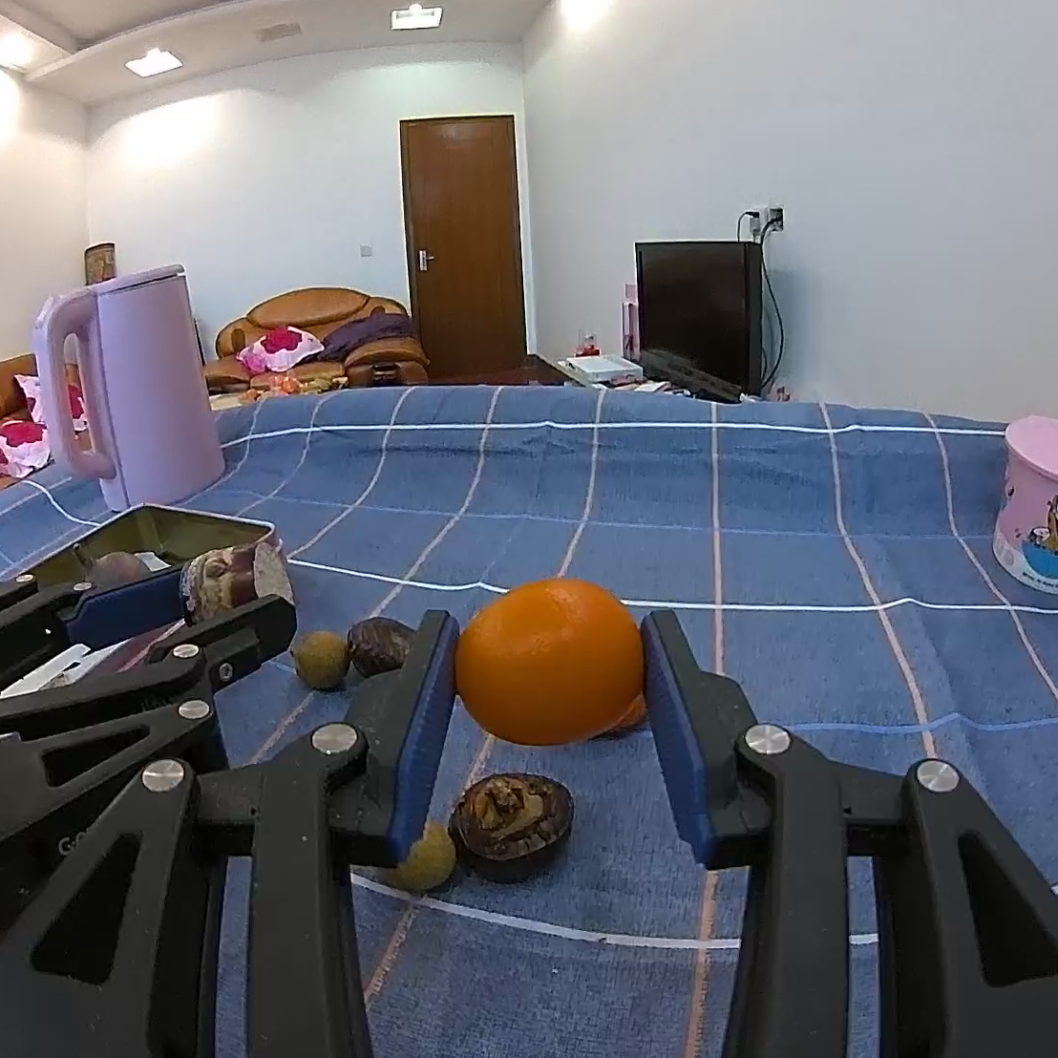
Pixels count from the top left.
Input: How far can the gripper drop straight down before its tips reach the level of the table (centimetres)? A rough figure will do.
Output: 9
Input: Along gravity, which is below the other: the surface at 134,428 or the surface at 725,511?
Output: surface at 725,511
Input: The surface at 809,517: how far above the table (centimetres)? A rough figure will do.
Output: 0
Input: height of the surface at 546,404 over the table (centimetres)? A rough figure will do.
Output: 5
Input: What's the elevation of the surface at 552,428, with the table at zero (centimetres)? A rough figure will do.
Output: 4
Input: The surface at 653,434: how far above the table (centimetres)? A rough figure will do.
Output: 4
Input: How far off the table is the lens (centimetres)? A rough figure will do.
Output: 17
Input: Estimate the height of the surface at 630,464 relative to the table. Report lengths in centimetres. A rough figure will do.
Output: 2
